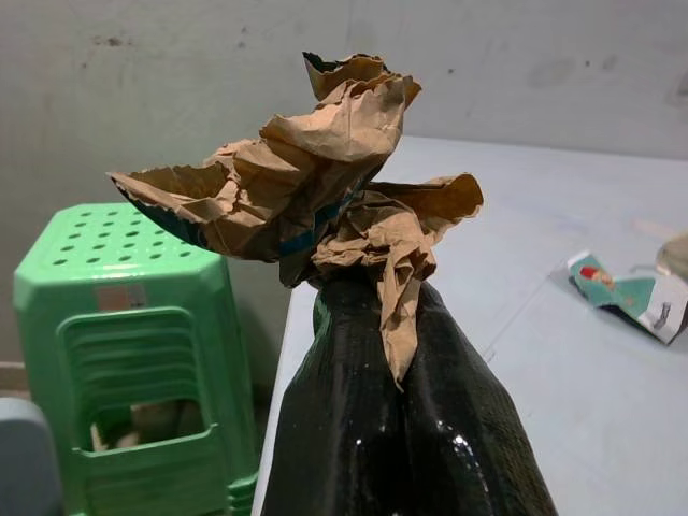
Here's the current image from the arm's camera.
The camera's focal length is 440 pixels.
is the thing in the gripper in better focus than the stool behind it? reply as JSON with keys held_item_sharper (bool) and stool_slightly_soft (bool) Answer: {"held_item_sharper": true, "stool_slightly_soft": true}
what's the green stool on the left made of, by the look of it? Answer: molded plastic
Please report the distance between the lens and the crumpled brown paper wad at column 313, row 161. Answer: 9.2 centimetres
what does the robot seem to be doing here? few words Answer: holding up a piece of trash, maybe clearing the table
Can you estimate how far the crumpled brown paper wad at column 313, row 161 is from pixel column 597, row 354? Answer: 24.6 centimetres
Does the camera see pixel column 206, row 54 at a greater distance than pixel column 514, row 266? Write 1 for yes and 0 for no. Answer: 1
